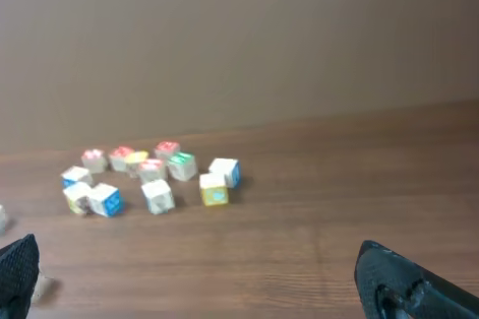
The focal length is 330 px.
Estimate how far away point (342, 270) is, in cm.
30.5
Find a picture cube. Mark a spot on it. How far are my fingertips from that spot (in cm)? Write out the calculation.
Where the fingertips would meet: pixel (196, 256), depth ~ 9.5 cm
Picture cube: pixel (156, 190), depth ~ 43.3 cm
Ahead = object depth - fingertip depth = 43.3 - 9.5 = 33.8 cm
Right of the fingertips ~ -5.3 cm
Down from the fingertips ~ 3.7 cm
Distance = sqrt(ahead**2 + right**2 + down**2) = sqrt(33.8**2 + (-5.3)**2 + 3.7**2) = 34.4 cm
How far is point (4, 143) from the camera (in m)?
0.70
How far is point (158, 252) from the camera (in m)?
0.37
